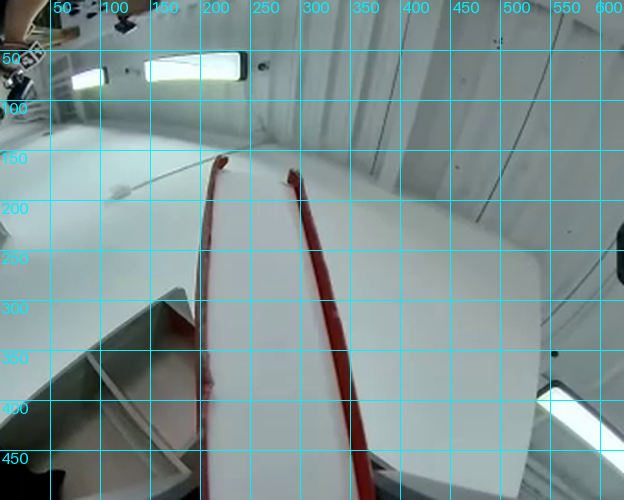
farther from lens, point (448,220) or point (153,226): point (448,220)
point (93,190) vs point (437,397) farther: point (93,190)
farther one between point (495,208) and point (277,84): point (277,84)
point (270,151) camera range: 2.13 metres
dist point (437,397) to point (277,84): 2.32 metres
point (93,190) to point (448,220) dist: 2.12 metres
